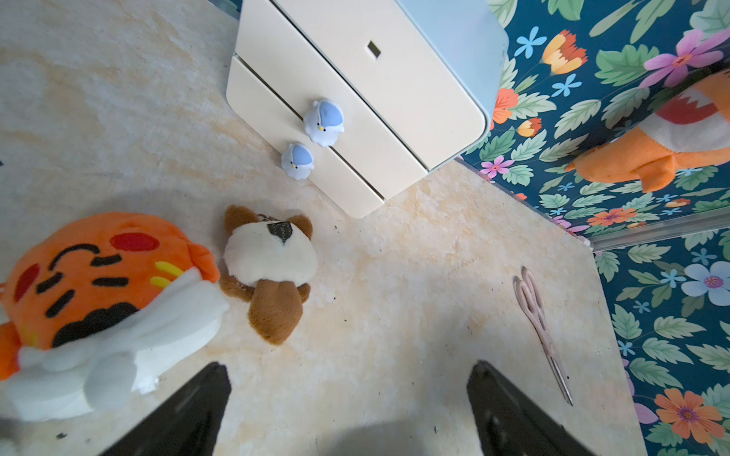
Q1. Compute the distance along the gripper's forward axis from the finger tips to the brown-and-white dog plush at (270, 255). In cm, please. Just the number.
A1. 10.2

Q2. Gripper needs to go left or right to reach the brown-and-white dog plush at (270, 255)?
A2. left

